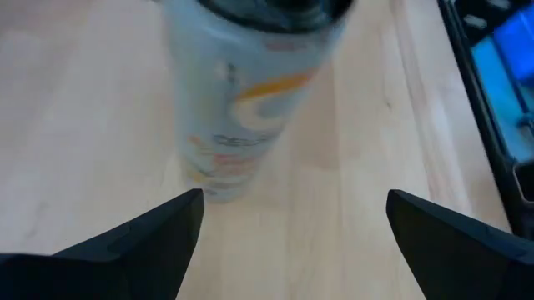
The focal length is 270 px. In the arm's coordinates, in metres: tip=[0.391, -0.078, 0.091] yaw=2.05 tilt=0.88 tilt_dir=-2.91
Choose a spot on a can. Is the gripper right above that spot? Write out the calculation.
Can: pixel (245, 67)
Where the gripper would land: (246, 242)
Offset right in the image ≈ -0.030 m
Offset up in the image ≈ 0.028 m
Image right, in the arm's axes = (cos(yaw), sin(yaw)) = (cos(2.05), sin(2.05)) = (-0.461, 0.887)
Image up, in the arm's axes = (-sin(yaw), cos(yaw)) = (-0.887, -0.461)
Move = offset right · image right + offset up · image up = -0.030 · (-0.461, 0.887) + 0.028 · (-0.887, -0.461) = (-0.011, -0.040) m
New position = tip + move = (0.391, -0.078) + (-0.011, -0.040) = (0.380, -0.118) m
Distance to move = √((-0.011)² + (-0.040)²) = 0.041 m
Lined up (within 0.02 m)? 0.041 ≥ 0.02, so no
